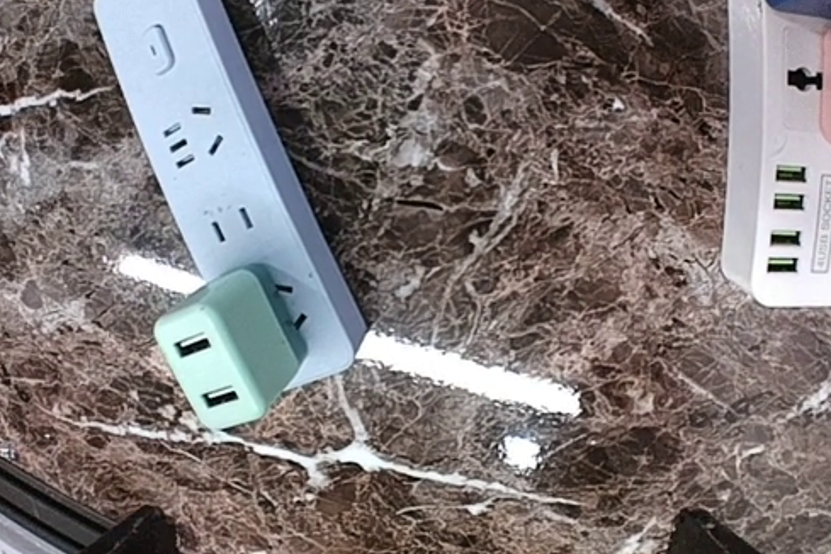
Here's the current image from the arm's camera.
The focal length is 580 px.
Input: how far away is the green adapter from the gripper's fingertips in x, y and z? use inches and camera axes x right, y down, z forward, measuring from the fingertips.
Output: [-2.2, -1.0, 2.7]
